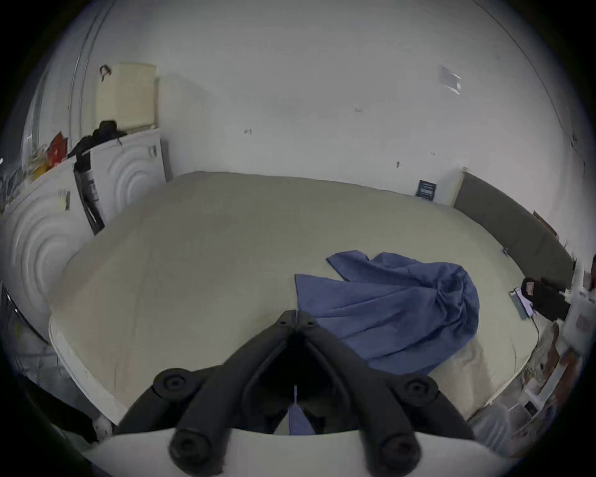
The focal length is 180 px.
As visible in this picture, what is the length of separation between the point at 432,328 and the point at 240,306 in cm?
37.9

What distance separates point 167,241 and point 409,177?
4.565ft

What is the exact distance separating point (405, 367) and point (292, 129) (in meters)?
1.139

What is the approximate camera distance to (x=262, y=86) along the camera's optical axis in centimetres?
76.0

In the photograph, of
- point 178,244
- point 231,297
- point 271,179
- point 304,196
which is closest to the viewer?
point 231,297

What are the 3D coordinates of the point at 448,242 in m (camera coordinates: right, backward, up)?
(0.629, -0.564, -0.013)

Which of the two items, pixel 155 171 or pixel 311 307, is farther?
pixel 155 171

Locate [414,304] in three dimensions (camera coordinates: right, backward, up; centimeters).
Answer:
(23.4, -28.9, -13.1)

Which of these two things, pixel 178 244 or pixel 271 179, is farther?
pixel 271 179

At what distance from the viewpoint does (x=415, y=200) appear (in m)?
0.970

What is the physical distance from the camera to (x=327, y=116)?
0.865m

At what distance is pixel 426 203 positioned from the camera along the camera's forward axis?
0.966 meters

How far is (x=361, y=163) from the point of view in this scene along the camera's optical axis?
1.018m

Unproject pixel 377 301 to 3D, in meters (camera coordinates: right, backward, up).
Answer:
(0.152, -0.304, -0.120)

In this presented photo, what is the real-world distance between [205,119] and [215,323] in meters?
1.184

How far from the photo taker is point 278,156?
1.014 meters

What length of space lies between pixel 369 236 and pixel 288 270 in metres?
0.299

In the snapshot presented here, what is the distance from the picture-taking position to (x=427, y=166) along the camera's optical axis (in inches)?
38.51

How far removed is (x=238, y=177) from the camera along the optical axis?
3.125ft

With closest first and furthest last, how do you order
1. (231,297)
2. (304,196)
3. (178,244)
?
(231,297)
(178,244)
(304,196)

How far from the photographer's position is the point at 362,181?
3.563 feet

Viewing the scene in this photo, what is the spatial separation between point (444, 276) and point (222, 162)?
1.263m

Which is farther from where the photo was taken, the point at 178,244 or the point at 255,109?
the point at 255,109
